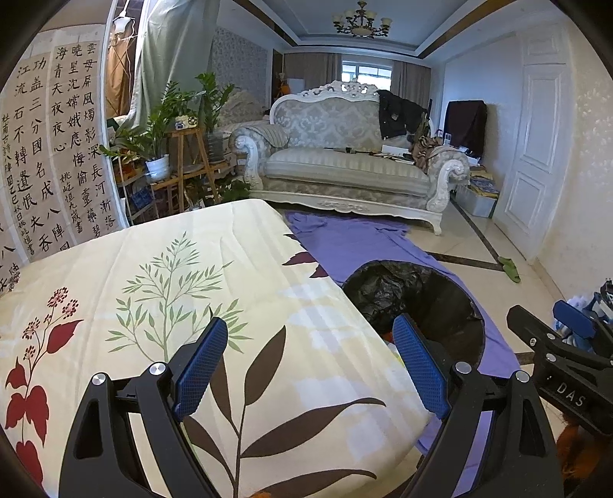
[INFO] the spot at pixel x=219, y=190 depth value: 158 cm
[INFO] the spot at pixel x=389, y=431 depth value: 15 cm
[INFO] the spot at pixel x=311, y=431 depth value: 15 cm
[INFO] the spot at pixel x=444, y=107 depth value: 340 cm
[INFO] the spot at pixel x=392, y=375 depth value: 19 cm
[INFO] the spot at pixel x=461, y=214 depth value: 216 cm
